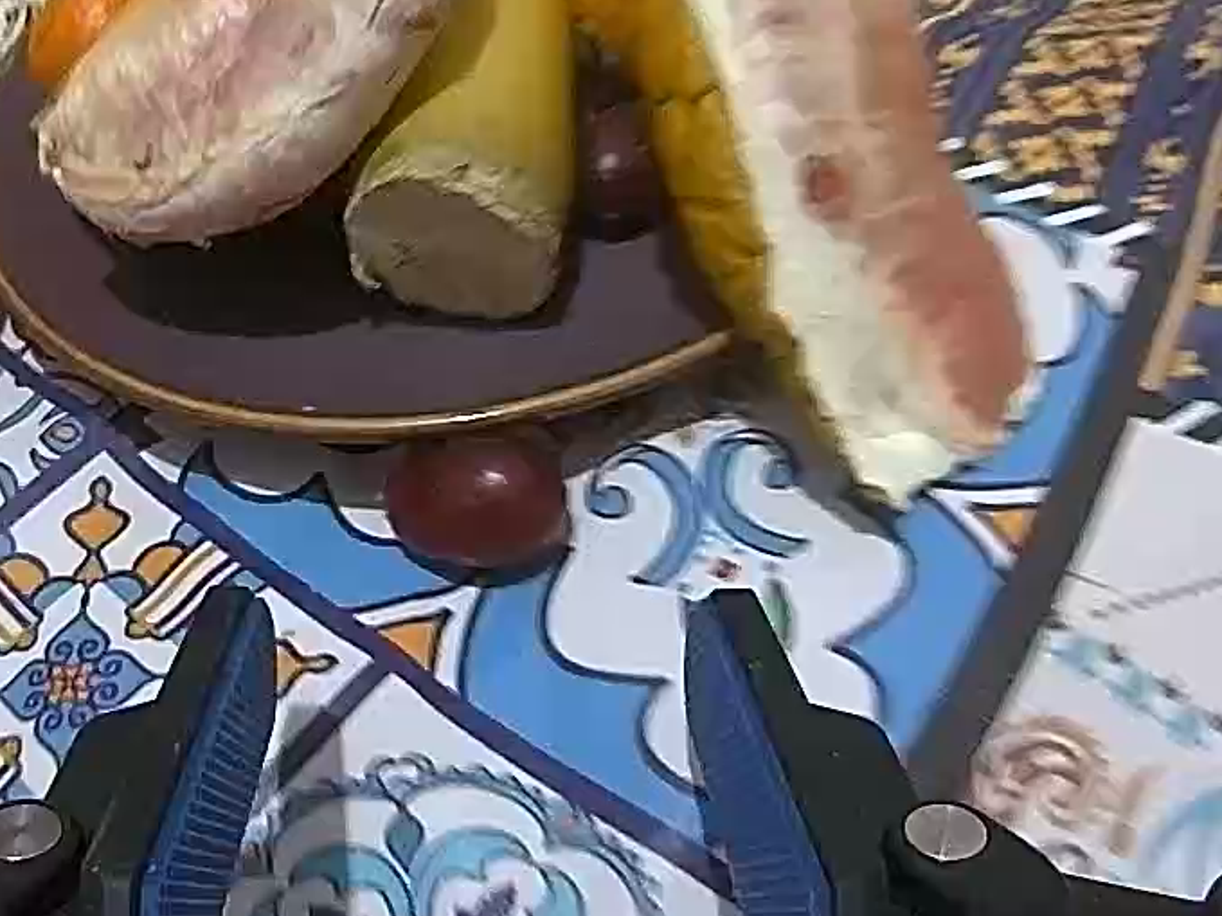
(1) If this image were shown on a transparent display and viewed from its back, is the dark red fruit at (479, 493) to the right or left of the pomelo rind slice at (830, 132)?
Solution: right
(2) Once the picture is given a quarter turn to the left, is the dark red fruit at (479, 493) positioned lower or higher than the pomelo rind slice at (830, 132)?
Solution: lower
